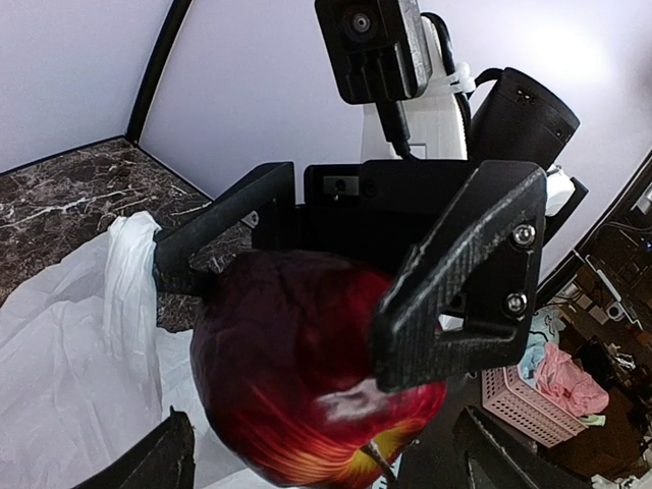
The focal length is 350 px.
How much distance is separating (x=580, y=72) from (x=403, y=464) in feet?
2.410

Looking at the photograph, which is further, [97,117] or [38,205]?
[97,117]

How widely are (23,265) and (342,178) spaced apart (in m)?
0.486

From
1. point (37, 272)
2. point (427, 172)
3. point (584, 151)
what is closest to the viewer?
point (427, 172)

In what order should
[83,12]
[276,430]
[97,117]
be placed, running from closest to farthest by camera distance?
1. [276,430]
2. [83,12]
3. [97,117]

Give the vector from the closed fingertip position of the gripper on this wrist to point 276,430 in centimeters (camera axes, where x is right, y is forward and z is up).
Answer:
(-1.1, -2.3, 1.4)

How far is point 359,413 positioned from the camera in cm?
6.9

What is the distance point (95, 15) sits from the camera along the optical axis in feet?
1.497

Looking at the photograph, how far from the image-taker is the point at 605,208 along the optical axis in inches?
20.69

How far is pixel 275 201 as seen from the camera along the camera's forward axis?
5.81 inches

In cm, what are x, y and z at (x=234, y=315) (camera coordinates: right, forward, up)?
(-2.1, 8.7, -1.8)

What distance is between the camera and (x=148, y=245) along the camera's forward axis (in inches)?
4.03

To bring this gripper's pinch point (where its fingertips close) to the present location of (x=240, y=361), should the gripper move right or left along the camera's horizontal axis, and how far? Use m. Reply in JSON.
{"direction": "left", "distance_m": 0.020}

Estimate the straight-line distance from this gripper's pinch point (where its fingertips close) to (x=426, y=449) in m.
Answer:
0.526

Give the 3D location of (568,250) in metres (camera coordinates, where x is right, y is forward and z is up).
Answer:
(0.509, 0.580, -0.009)

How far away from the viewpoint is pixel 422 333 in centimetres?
6.1

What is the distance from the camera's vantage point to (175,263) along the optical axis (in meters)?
0.110

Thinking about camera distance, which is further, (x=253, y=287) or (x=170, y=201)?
(x=170, y=201)

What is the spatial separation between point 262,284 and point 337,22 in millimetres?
100

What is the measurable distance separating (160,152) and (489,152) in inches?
32.51

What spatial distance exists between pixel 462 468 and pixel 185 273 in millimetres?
616

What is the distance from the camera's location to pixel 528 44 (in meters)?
0.473

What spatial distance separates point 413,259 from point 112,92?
825 mm

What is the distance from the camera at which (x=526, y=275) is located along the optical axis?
8.8 cm

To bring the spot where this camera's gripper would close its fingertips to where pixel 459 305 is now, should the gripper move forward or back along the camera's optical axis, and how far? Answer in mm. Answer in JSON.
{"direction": "forward", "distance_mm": 20}

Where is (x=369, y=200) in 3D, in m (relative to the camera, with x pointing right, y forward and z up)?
(0.020, 0.133, 0.018)

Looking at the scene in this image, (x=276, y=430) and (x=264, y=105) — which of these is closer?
(x=276, y=430)
